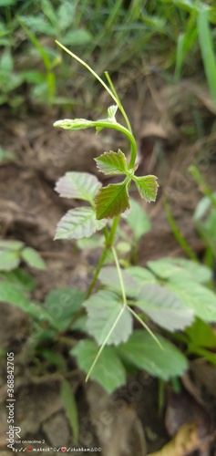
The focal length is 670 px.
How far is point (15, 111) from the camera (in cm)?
59.0
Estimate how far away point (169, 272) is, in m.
0.446
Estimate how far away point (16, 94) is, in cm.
58.7
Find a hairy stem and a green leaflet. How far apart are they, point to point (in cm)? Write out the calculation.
Hairy stem: pixel (103, 254), depth ≈ 38.7 cm
Green leaflet: pixel (153, 356), depth ≈ 43.9 cm
Gap in the image plane ≈ 7.6 cm
Depth gap = 43.9 − 38.7 = 5.2 cm
Straight-line distance = √(gap in the image plane² + depth gap²) = √(7.6² + 5.2²) = 9.2 cm
